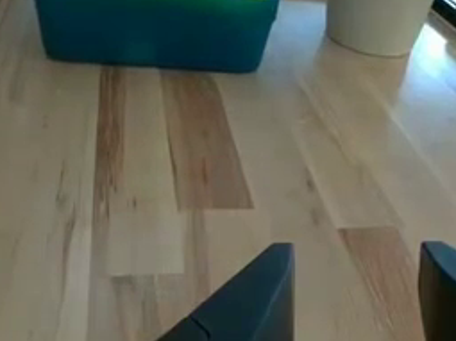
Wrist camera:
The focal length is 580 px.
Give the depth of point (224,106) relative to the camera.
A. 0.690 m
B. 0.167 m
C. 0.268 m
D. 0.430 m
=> D.
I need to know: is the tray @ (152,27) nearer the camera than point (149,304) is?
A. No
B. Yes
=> A.
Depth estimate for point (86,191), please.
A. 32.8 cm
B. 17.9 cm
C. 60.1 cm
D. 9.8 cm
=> A.
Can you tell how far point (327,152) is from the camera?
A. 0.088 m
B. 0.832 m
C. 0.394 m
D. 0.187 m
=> C.
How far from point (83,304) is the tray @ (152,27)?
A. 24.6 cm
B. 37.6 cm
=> A.
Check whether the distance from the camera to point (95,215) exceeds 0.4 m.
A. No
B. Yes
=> A.
